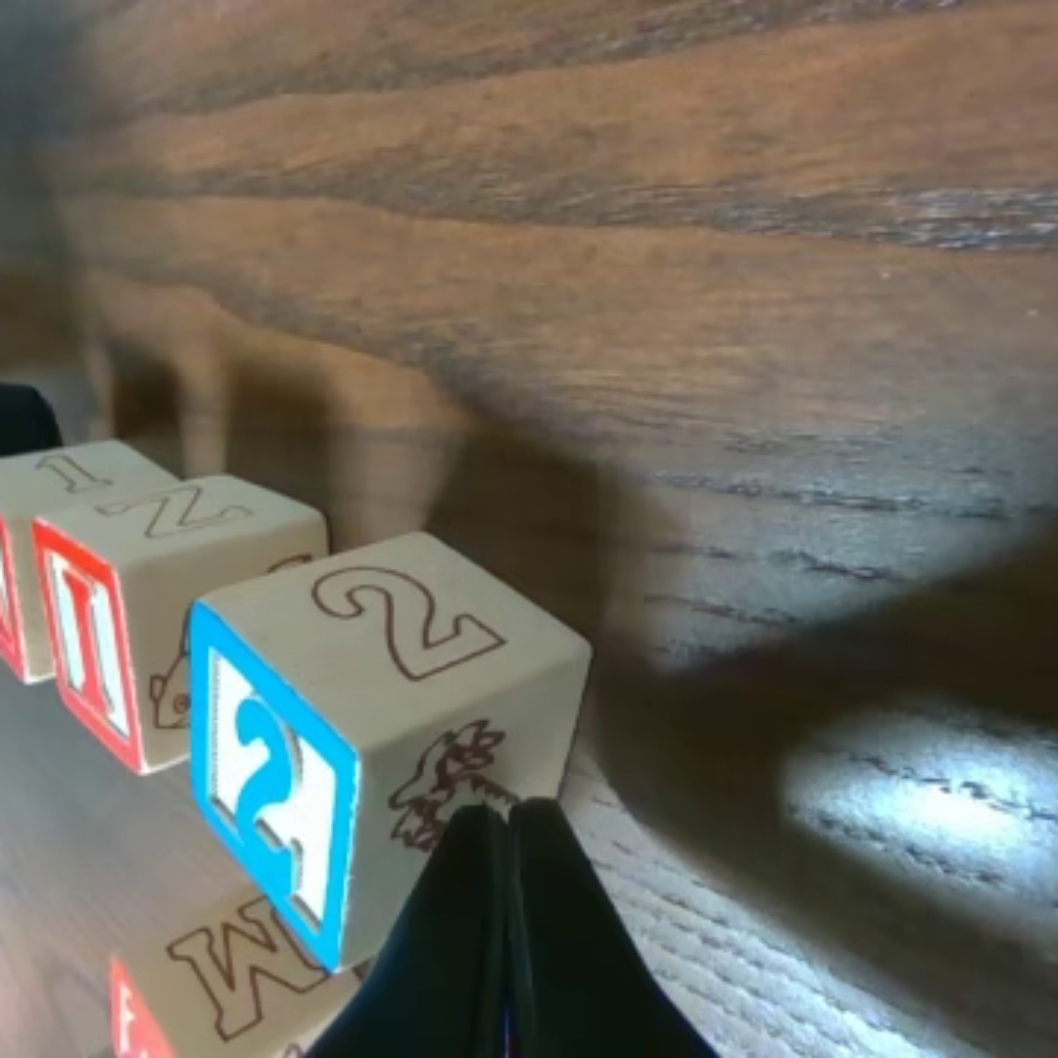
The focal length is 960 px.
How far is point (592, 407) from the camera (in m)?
0.09
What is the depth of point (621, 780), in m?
0.10
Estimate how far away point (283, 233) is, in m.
0.12
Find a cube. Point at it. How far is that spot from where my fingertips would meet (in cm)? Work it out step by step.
Where the fingertips would meet: pixel (491, 874), depth ≈ 9.5 cm
Cube: pixel (389, 677), depth ≈ 9.0 cm
Forward = object depth - fingertip depth = 9.0 - 9.5 = -0.5 cm
Right of the fingertips ≈ -1.0 cm
Down from the fingertips ≈ -2.0 cm
Straight-line distance = √(forward² + right² + down²) = √((-0.5)² + (-1.0)² + (-2.0)²) = 2.3 cm
